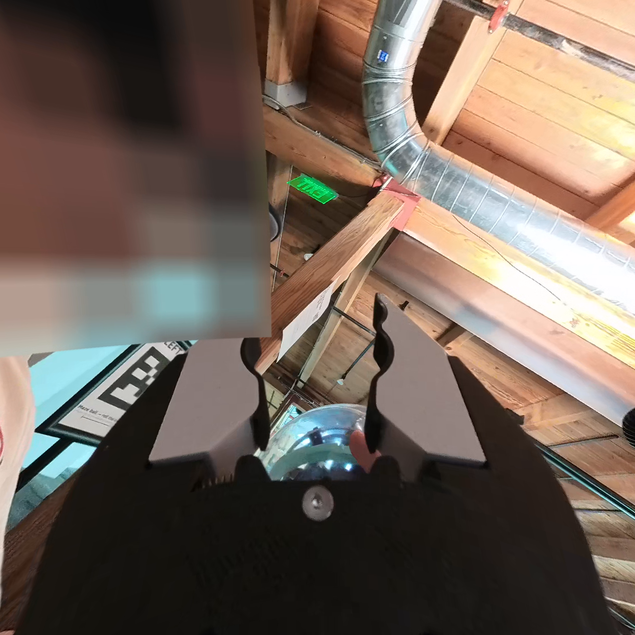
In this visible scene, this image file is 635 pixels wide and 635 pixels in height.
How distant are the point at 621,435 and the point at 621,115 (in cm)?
300.1

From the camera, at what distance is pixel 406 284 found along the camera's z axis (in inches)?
66.13

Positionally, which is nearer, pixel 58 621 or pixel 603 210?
pixel 58 621

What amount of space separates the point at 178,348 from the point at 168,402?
0.735m

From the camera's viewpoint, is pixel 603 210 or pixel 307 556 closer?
pixel 307 556

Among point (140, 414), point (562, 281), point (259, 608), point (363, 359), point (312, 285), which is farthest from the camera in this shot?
point (363, 359)

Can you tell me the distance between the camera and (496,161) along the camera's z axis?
6.216 ft

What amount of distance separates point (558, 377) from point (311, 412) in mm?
1900

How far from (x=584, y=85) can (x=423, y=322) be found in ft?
7.162

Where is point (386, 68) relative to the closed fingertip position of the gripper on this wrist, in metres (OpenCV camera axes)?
(0.328, -1.162, 1.108)

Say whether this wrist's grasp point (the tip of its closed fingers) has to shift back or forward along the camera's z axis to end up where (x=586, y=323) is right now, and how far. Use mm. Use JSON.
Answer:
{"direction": "forward", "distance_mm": 1573}

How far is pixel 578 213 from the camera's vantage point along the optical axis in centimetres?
183.6

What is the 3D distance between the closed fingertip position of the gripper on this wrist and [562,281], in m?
2.159

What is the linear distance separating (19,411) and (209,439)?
329 mm

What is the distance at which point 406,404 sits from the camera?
0.240ft

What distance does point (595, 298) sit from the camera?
5.425 feet

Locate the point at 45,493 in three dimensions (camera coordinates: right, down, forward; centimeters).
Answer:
(-270.2, 175.0, 264.3)

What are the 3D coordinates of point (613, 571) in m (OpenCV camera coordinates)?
(4.507, 3.858, 4.055)

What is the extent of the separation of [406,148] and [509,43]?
913 millimetres

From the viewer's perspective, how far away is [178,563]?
0.042 m

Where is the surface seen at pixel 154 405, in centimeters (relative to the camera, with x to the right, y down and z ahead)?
(-4.4, 2.4, 7.2)

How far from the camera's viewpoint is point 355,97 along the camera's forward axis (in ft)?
6.897

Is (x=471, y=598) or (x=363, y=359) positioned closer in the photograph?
(x=471, y=598)

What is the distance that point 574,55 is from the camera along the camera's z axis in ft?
3.675

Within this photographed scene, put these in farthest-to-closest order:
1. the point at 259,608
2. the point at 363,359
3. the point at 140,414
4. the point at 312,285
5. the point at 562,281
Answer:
1. the point at 363,359
2. the point at 562,281
3. the point at 312,285
4. the point at 140,414
5. the point at 259,608

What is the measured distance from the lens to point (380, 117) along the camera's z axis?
1395mm

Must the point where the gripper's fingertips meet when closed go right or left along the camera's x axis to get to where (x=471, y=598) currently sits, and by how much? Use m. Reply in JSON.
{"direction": "right", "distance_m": 0.023}
